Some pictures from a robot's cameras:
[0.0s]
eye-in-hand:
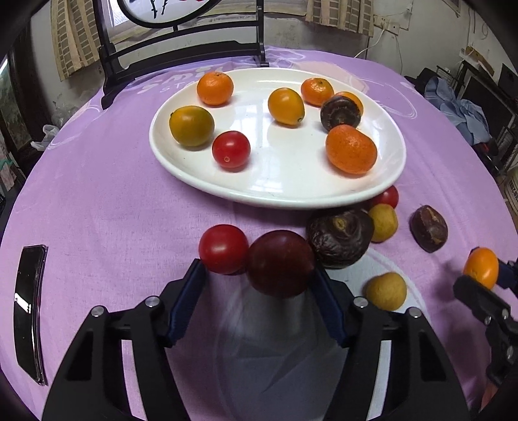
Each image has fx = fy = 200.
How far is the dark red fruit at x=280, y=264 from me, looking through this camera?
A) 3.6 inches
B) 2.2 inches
A)
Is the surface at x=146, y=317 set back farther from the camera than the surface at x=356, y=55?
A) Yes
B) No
B)
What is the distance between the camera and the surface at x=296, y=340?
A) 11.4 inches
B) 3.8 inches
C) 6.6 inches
B)
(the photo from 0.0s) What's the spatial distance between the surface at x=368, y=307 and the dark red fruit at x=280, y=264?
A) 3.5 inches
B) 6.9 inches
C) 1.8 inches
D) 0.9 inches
C)
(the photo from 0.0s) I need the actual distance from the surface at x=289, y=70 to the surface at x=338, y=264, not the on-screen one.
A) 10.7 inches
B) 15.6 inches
A)
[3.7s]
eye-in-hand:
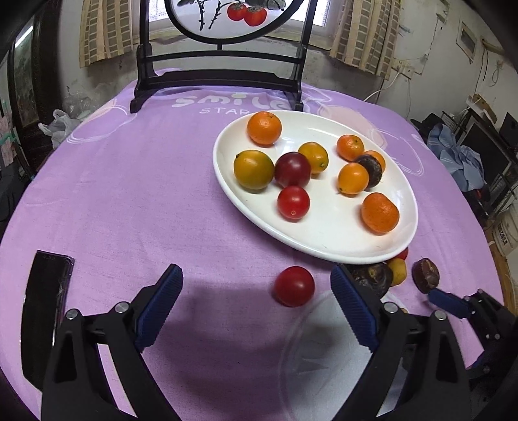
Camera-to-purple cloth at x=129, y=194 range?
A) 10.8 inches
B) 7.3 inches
B)
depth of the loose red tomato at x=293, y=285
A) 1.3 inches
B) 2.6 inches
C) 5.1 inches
C)
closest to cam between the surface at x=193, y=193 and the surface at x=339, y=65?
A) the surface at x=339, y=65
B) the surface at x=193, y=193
B)
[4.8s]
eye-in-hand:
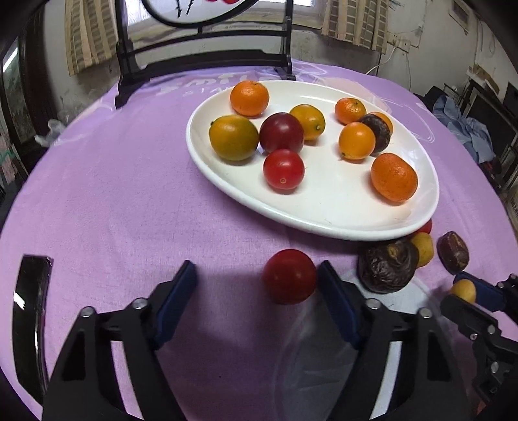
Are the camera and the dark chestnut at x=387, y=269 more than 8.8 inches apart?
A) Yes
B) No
B)
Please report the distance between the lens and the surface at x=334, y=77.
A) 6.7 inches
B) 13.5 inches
B)
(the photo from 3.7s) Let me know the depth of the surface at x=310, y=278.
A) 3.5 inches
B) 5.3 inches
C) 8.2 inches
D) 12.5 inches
B)
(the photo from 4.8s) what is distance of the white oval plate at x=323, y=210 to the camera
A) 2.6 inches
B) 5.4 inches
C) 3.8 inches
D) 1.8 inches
B)
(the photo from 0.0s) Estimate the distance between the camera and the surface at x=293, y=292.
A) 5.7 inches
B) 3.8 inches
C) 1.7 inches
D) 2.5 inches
B)
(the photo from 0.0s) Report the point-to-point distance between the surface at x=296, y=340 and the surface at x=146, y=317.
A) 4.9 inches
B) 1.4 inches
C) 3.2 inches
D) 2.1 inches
C)
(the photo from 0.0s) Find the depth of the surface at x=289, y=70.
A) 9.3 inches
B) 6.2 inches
A)
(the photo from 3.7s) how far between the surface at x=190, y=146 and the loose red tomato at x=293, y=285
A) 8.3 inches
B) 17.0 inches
A)
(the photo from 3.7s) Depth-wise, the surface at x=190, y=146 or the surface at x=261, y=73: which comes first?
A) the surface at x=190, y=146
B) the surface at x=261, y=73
A)
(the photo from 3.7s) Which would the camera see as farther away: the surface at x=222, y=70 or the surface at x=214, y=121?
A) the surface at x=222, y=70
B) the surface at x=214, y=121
A)
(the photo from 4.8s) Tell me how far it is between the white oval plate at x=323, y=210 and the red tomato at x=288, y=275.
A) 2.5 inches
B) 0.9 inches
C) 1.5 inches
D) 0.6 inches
A)
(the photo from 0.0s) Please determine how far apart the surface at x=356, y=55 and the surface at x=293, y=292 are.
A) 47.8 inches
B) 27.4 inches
A)
